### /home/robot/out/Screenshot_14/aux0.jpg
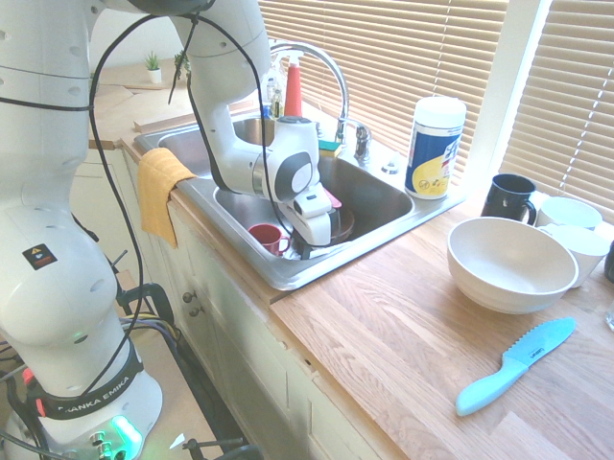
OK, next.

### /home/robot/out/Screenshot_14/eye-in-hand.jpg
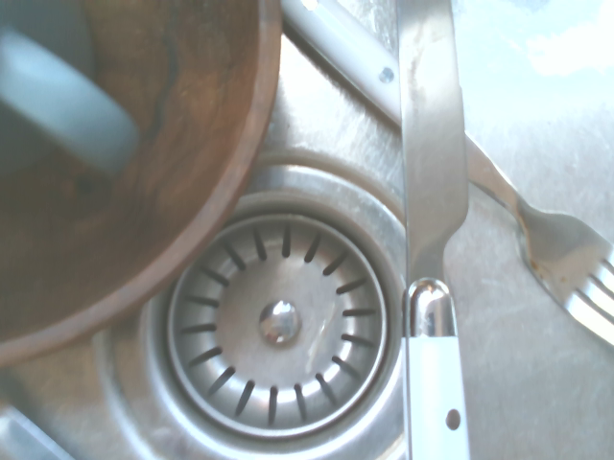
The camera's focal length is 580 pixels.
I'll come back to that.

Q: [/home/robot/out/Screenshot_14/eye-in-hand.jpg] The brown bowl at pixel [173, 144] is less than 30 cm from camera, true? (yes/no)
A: Yes
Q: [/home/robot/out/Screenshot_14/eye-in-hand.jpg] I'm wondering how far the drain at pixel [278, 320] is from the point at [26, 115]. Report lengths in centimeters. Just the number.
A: 12.0
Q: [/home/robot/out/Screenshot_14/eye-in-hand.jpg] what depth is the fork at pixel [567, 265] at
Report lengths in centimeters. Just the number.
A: 20.6
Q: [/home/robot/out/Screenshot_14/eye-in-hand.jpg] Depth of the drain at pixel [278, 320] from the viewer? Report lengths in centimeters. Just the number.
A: 21.7
